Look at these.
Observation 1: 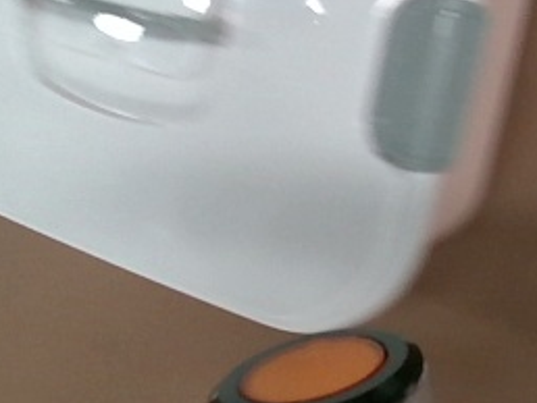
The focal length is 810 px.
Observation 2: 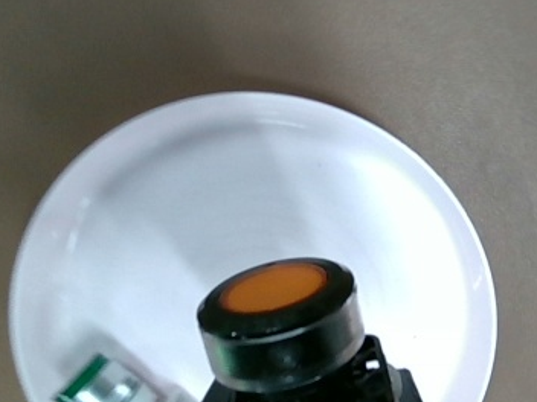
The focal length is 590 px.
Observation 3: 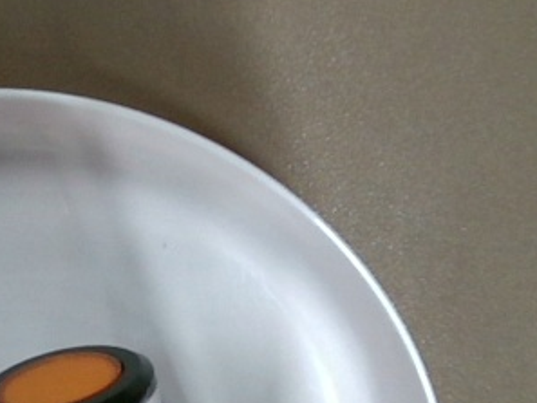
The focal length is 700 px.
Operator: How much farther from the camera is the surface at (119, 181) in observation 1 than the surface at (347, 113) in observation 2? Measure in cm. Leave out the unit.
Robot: 19.0
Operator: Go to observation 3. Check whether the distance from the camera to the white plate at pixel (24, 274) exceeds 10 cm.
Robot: yes
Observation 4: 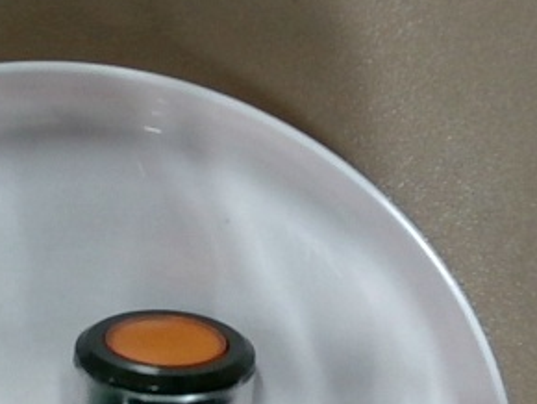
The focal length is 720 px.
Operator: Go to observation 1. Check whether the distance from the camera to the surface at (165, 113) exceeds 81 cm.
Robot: no
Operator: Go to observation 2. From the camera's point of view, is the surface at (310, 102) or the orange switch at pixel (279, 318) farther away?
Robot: surface at (310, 102)
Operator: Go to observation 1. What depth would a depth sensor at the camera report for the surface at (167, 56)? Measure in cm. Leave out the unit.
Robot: 37.5
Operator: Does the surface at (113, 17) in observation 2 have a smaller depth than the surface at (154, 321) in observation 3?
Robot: no
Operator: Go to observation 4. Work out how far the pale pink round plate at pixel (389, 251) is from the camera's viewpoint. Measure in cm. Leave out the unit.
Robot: 14.4
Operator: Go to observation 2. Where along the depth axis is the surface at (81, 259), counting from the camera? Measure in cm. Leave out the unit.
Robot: 24.6
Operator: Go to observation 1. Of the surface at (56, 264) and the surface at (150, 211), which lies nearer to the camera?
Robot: surface at (150, 211)
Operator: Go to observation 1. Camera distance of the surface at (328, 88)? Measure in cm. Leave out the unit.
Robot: 32.6
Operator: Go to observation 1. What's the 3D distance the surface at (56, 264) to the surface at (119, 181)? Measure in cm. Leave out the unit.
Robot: 27.2
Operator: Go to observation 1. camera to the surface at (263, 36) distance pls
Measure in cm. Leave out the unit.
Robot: 34.3
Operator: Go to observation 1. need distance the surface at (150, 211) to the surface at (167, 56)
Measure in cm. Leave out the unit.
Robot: 7.1
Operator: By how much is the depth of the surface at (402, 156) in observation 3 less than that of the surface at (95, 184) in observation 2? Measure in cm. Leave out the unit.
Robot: 7.5
